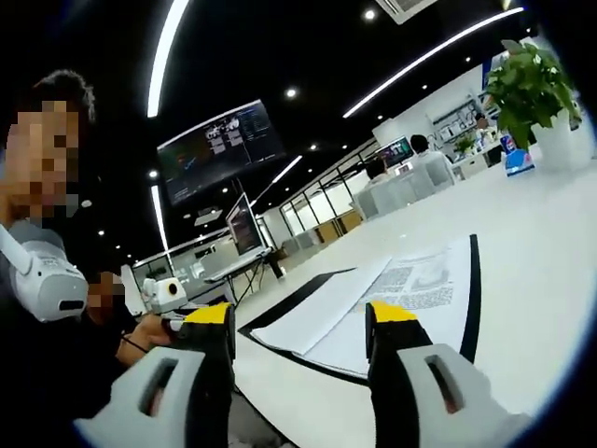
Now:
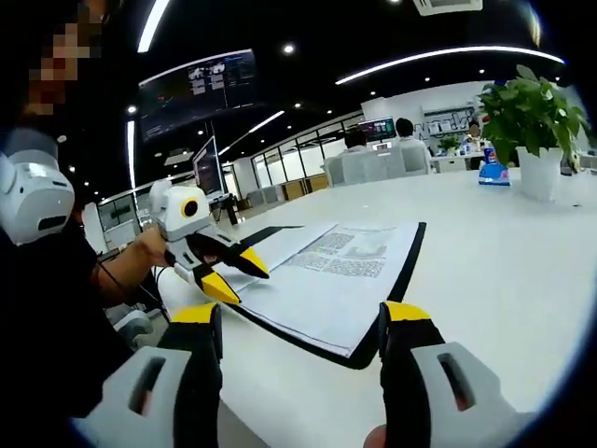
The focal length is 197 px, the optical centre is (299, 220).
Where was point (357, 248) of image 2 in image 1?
[420, 279]
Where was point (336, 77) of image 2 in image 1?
[342, 110]
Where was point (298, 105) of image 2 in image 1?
[314, 147]
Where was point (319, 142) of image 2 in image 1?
[342, 179]
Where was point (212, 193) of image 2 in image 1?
[252, 250]
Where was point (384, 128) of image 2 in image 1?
[401, 149]
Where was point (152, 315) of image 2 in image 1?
hidden
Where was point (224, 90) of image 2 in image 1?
[243, 145]
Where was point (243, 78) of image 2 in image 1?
[259, 131]
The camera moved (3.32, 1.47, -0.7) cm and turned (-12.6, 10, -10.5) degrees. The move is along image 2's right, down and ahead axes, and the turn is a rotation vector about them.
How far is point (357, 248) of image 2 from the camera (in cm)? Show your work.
In image 1: (420, 279)
Lens distortion: too large to triangulate
Depth: about 31.0 cm
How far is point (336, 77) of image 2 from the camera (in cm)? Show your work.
In image 1: (342, 110)
Lens distortion: too large to triangulate
Depth: about 327.0 cm
